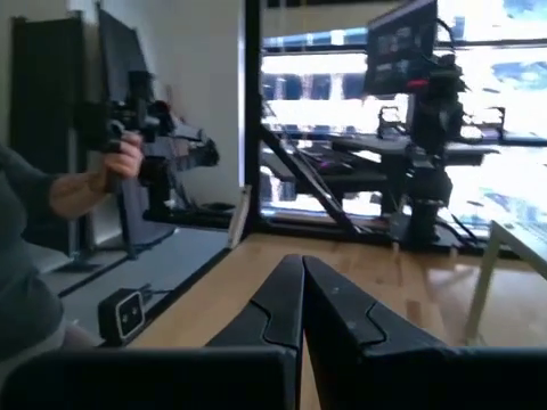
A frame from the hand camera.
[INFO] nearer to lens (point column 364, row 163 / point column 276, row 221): point column 276, row 221
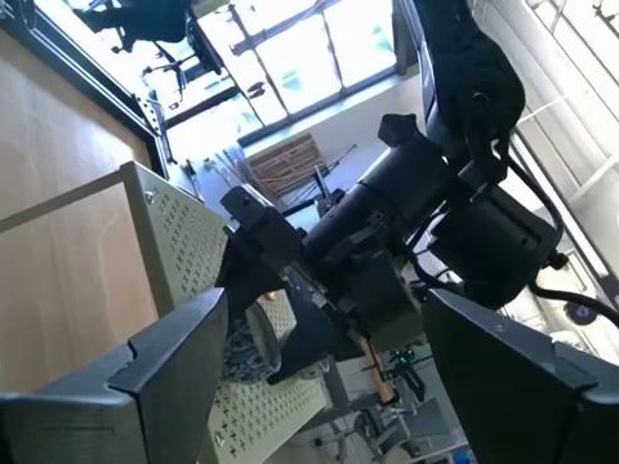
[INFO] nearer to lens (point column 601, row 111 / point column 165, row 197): point column 165, row 197
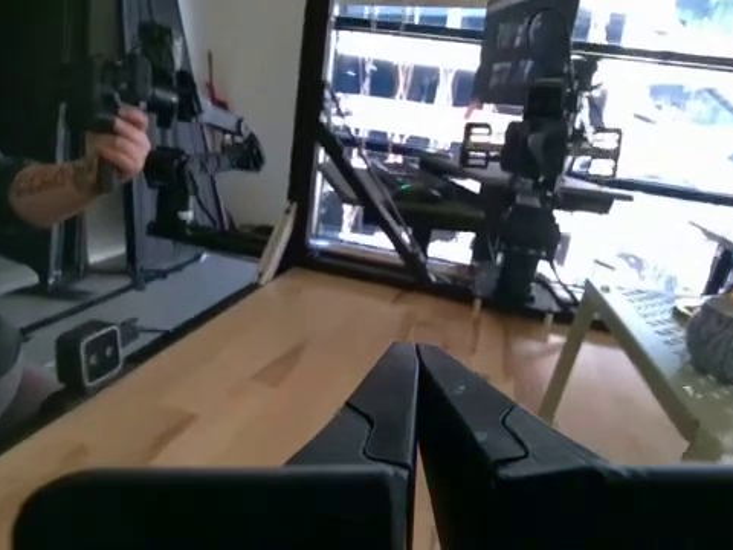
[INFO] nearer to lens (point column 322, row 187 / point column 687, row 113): point column 322, row 187
